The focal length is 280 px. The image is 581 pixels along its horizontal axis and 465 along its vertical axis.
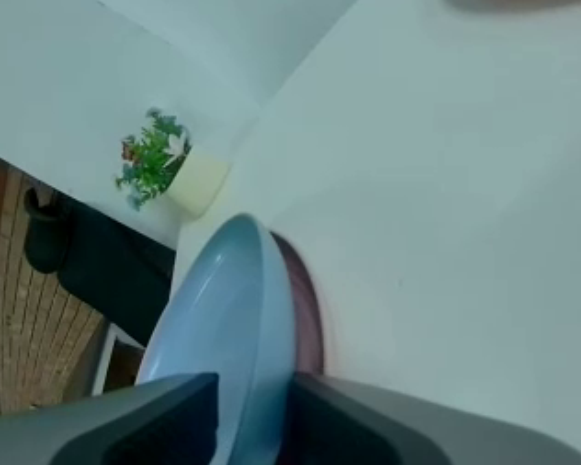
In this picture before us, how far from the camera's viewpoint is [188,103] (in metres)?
0.487

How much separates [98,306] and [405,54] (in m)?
1.083

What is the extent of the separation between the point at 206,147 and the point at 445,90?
466mm

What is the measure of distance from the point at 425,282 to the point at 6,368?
2.431 m

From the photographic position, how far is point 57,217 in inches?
22.99

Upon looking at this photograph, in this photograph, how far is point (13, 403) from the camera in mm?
1521

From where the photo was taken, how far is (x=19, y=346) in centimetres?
109.6

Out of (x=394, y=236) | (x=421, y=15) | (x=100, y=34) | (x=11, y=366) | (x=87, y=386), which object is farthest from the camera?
(x=11, y=366)

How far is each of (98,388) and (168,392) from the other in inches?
46.31

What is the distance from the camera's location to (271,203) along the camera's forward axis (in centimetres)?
30.8

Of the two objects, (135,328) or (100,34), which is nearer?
(100,34)

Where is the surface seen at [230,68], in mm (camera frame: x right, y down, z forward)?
(-107, -313, 481)

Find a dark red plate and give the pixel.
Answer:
[300, 313]

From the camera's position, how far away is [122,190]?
17.68 inches

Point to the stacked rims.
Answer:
(230,333)

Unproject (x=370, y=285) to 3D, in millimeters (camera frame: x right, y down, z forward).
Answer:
(48, 31, 162)

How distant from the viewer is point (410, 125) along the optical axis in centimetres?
19.8

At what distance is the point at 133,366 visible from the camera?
1.216 m

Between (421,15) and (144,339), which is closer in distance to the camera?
(421,15)
